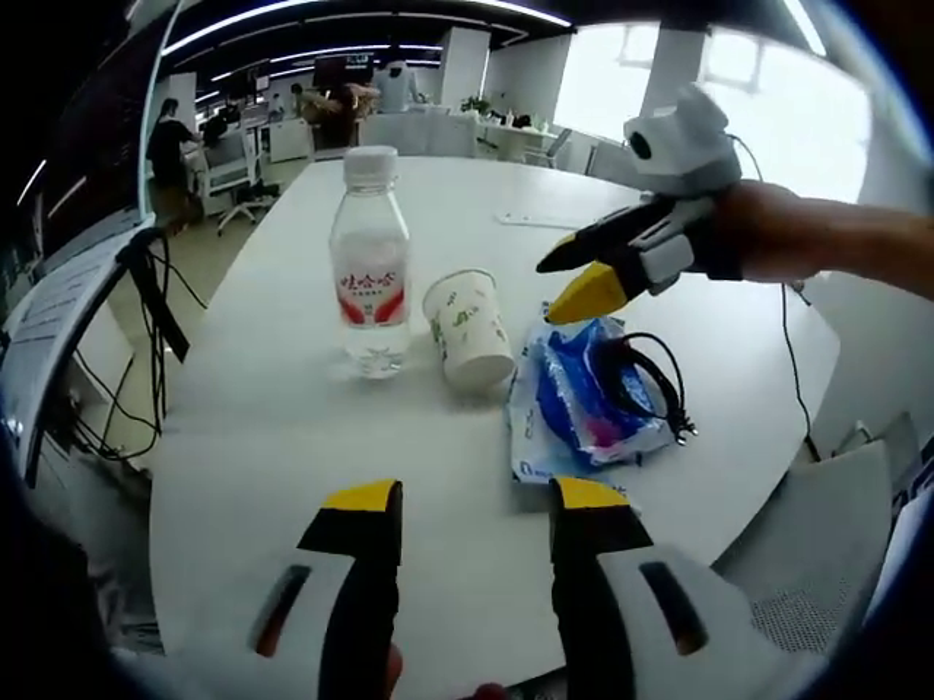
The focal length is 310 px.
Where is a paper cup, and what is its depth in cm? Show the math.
Position in the image: (461, 306)
Opposite edges: (453, 272), (482, 390)
Size in the image = √((482 - 453)² + (390 - 272)²) = 122 px
Actual size ≈ 9.9 cm
Distance = focal length × actual size / size in the image = 310 × 9.9 / 122 = 25.2 cm
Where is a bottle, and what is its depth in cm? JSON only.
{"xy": [368, 234], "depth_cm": 16.0}
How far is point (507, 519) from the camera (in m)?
0.180
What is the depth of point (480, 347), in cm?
21.7
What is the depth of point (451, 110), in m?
3.411
